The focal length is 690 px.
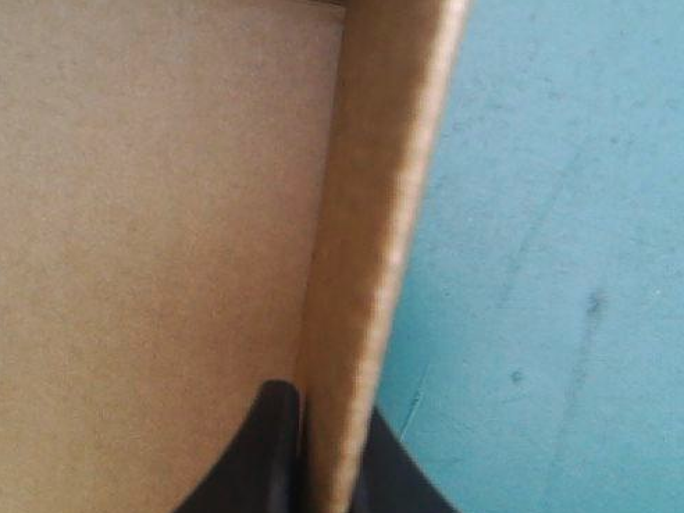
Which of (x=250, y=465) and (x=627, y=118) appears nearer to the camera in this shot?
(x=250, y=465)

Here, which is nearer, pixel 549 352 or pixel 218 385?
pixel 218 385

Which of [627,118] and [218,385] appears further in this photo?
[627,118]

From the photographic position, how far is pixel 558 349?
256 mm

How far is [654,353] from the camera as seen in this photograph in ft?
0.838

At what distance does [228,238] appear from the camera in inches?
7.22

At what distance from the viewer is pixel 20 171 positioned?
182 millimetres

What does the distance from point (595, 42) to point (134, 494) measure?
21.9cm

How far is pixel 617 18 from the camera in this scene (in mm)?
257

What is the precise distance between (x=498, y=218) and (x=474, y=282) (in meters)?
0.025

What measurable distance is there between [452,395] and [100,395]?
0.127 meters

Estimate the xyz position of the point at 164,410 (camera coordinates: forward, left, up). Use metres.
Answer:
(0.191, 0.050, -0.043)

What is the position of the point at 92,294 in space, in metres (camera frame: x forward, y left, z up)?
(0.187, 0.069, -0.010)

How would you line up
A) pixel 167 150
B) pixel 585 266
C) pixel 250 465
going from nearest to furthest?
pixel 250 465
pixel 167 150
pixel 585 266

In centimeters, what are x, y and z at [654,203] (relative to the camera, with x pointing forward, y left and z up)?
(25.6, -11.2, 1.9)

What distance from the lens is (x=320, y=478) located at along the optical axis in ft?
0.315

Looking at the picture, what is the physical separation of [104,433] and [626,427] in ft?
0.594

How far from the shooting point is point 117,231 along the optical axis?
0.184m

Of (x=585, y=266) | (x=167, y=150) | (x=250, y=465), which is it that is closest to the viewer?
(x=250, y=465)

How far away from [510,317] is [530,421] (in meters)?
0.039

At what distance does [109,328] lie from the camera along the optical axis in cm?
18.8

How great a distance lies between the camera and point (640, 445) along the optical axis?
0.838 ft

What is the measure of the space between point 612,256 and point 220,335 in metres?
0.150
